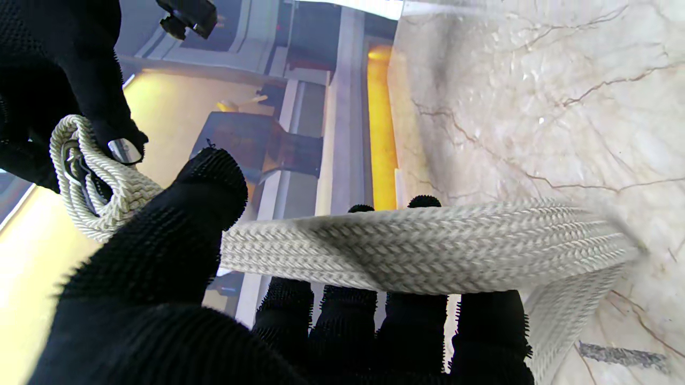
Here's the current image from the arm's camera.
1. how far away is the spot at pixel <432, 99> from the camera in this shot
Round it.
Roughly 47 centimetres.
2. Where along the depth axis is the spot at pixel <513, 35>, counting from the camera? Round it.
I'd estimate 27 centimetres.
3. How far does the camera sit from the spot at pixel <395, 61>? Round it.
About 76 centimetres.
